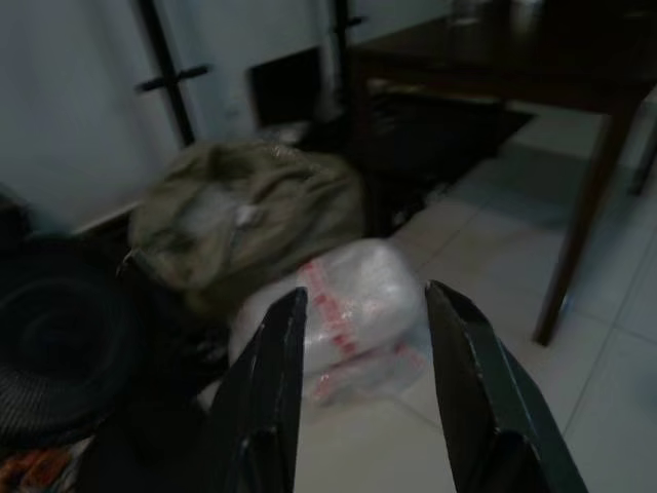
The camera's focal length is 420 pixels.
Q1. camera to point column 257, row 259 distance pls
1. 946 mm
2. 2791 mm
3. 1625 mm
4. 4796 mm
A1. 1

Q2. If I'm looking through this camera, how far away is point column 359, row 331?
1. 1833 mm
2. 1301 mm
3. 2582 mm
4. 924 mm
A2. 4

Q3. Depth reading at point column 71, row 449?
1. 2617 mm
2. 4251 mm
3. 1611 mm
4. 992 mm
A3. 4

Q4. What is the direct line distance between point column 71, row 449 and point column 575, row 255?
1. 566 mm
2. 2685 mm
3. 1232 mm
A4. 3

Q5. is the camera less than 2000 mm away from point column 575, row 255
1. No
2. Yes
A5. 2

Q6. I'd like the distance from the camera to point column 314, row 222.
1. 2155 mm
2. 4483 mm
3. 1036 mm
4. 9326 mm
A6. 3

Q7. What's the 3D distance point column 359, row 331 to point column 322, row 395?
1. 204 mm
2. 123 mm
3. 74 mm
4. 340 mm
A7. 1

